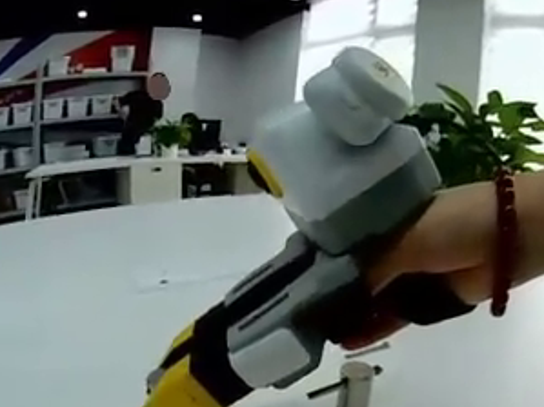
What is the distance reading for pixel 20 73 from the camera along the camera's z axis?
14.237 feet

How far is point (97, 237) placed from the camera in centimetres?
70.0

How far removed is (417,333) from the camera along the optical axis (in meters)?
0.365

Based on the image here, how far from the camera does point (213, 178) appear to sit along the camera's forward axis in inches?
162.74

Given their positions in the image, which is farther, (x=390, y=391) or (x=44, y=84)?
(x=44, y=84)

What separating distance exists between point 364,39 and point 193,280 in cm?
388.3

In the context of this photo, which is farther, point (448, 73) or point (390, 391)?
point (448, 73)

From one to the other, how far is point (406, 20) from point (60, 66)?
4.176 m

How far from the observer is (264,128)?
16.5cm

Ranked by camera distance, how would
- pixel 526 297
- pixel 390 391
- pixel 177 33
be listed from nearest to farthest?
pixel 390 391 < pixel 526 297 < pixel 177 33

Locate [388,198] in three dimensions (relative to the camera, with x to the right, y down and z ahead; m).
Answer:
(0.047, -0.003, 0.152)

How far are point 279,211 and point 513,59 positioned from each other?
2.414m

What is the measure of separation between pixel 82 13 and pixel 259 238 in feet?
17.826

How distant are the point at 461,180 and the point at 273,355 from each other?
729 millimetres

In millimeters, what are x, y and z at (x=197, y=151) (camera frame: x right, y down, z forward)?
(-733, -530, 3767)

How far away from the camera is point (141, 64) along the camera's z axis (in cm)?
518.8

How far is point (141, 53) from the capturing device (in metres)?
5.181

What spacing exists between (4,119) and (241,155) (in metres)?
3.274

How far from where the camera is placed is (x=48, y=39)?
449.8 centimetres

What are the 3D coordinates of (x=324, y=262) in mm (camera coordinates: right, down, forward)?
(23, 25, 162)

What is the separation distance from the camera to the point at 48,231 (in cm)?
74.8

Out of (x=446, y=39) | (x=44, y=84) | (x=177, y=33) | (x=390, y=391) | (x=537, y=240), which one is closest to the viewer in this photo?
(x=537, y=240)

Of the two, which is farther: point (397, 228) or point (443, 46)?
point (443, 46)
